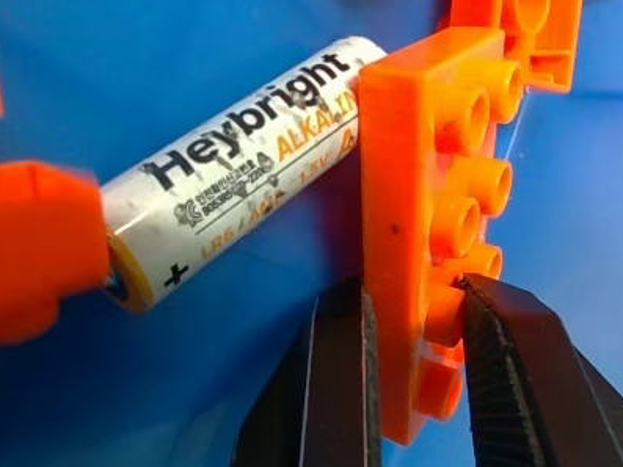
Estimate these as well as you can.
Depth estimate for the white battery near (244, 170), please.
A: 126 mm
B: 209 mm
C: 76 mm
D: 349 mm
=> C
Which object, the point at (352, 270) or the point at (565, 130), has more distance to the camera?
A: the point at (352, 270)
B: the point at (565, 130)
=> B
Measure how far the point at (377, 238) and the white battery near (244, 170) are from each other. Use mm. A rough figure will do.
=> 24 mm
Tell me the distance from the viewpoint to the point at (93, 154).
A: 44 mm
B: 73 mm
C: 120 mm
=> B
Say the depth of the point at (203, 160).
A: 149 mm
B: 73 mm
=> B
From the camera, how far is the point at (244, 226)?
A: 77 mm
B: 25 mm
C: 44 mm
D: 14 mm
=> A
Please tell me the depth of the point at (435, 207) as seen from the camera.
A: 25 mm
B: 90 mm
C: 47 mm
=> B
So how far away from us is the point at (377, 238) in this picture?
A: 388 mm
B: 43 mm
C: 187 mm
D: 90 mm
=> D
